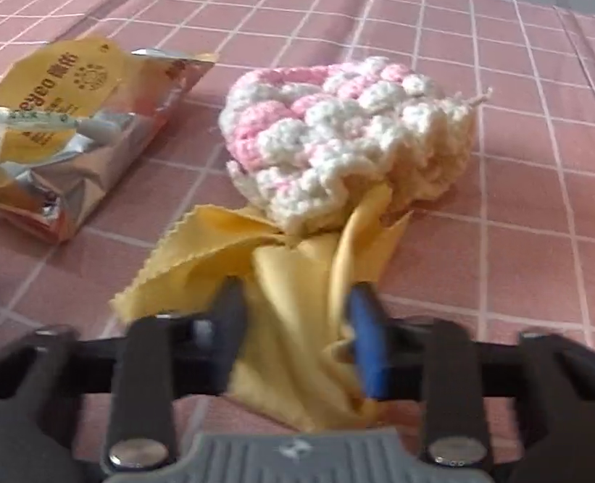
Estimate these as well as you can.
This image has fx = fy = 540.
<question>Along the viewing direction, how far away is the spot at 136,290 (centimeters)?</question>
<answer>14.4 centimeters</answer>
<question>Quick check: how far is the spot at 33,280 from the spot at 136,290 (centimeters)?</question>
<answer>5.9 centimeters</answer>
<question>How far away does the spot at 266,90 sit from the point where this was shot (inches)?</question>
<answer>7.9 inches</answer>
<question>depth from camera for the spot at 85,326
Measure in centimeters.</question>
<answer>16.4 centimeters</answer>
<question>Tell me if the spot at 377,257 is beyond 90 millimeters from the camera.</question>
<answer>Yes</answer>
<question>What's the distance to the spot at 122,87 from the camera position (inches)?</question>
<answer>8.2 inches</answer>
